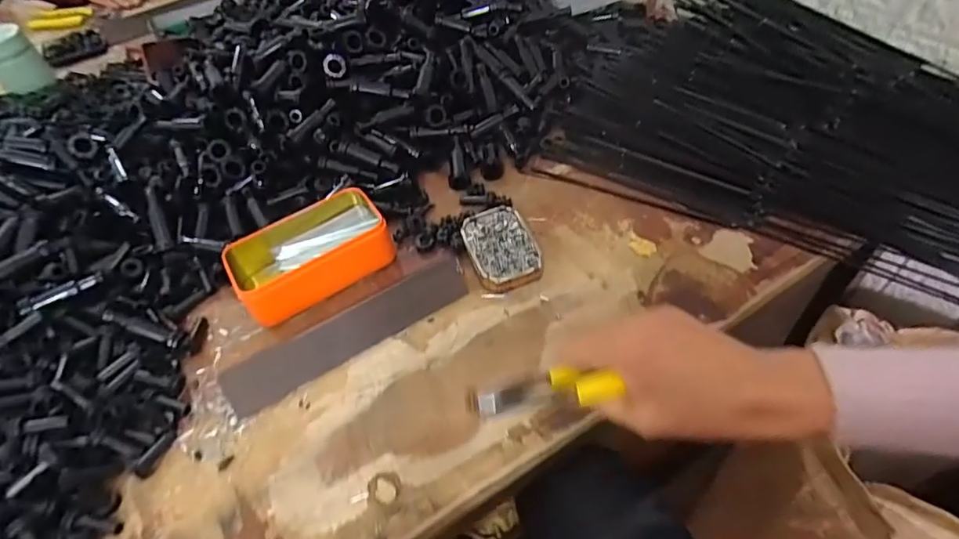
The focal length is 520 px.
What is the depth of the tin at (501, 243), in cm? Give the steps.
Endpoints: (487, 209), (519, 286)
Real size: about 8.0 cm
Size in the image = sqrt((519 - 487)^2 + (286 - 209)^2) = 83 px
Depth = focal length * real size / size in the image = 520 * 8.0 / 83 = 50.1 cm
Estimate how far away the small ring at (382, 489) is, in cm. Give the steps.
Endpoints: (366, 489), (402, 489)
Real size: about 2.6 cm
Size in the image = 402 - 366 = 36 px
Depth = focal length * real size / size in the image = 520 * 2.6 / 36 = 37.6 cm
